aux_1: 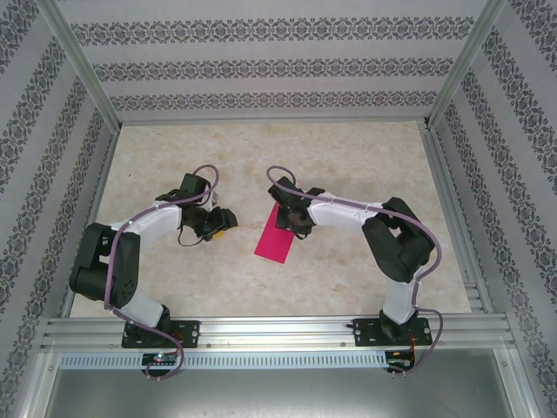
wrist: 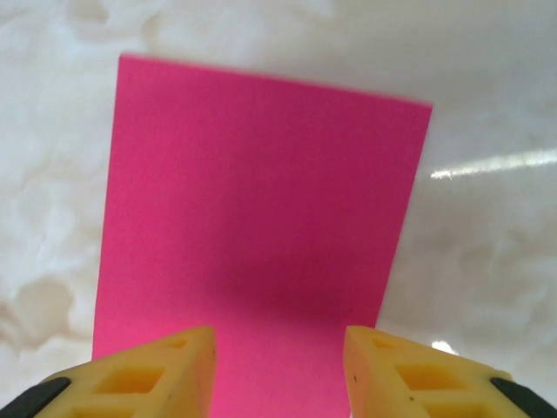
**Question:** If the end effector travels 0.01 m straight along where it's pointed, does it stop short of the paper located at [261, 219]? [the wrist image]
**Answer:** yep

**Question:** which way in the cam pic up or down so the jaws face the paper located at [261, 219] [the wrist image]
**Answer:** up

